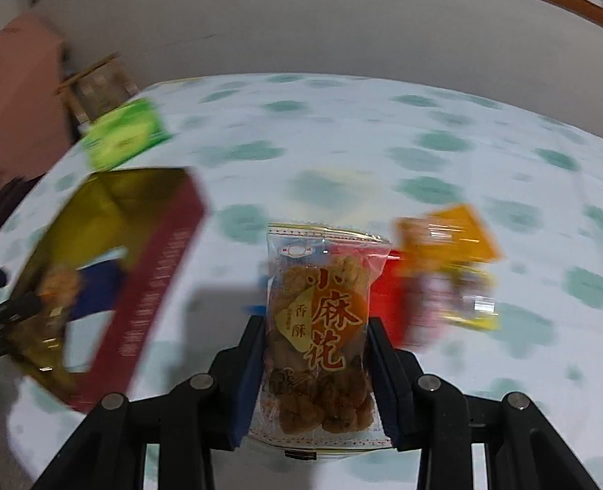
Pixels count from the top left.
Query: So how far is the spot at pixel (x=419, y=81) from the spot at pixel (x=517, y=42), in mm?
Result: Straight line: 425mm.
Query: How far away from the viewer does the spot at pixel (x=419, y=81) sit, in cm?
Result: Looks like 97.3cm.
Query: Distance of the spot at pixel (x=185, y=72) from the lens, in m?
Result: The spot at pixel (x=185, y=72) sits about 1.292m away.
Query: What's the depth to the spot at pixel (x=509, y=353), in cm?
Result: It's about 17.6cm away.
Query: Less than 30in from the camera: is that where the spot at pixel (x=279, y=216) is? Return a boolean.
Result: True
